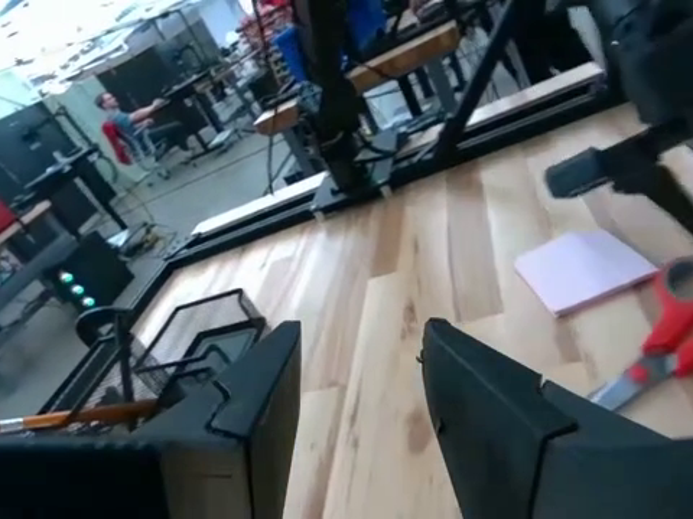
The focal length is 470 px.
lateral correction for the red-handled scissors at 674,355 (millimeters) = 202 right
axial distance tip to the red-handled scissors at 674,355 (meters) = 0.15
